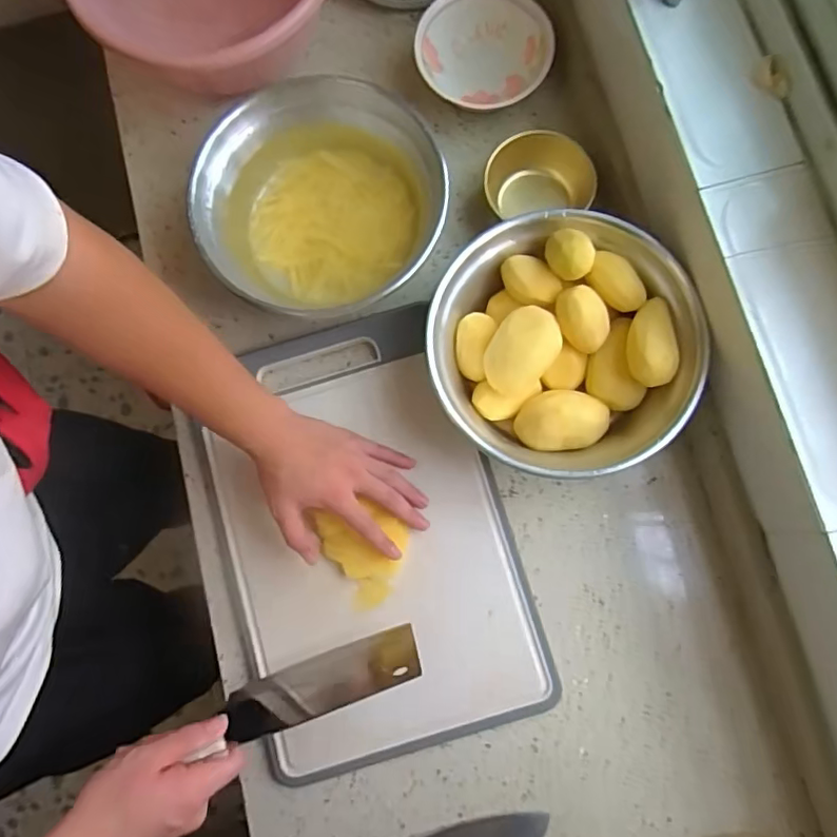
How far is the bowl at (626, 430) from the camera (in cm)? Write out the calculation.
Edges: (425, 348), (711, 348)
Actual size ≈ 28.5 cm
Size in the image = 711 - 425 = 286 px
Focal length ≈ 590 px
Distance from the camera = focal length · actual size / size in the image = 590 · 28.5 / 286 = 58.8 cm
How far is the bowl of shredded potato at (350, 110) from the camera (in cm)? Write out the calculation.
Edges: (186, 199), (449, 199)
Actual size ≈ 27.7 cm
Size in the image = 449 - 186 = 263 px
Distance from the camera = focal length · actual size / size in the image = 590 · 27.7 / 263 = 62.1 cm
